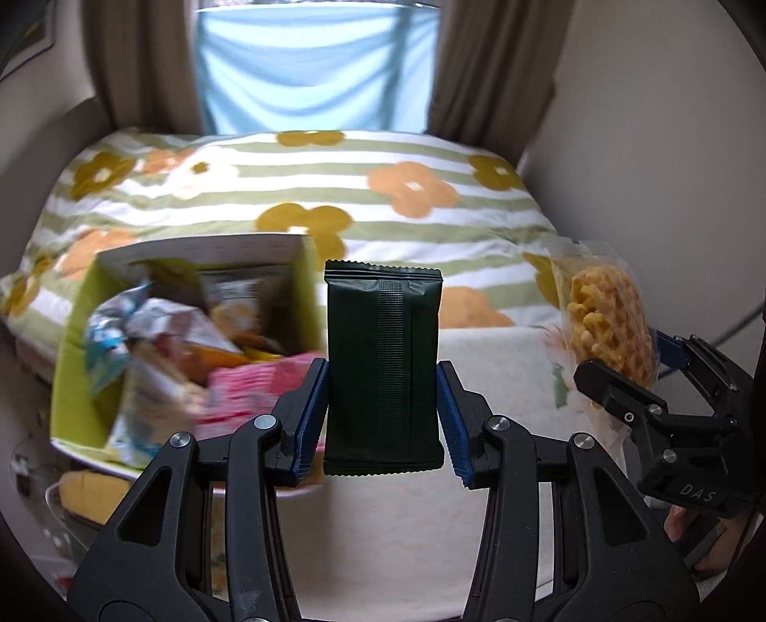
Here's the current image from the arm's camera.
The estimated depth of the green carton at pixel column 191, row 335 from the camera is 238 millimeters.
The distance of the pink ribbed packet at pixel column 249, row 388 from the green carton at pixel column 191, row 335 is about 104 millimeters.
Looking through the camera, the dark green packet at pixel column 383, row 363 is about 115 millimeters away.
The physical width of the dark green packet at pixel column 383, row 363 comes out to 42 millimeters.
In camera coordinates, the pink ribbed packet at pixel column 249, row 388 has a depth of 191 millimeters.
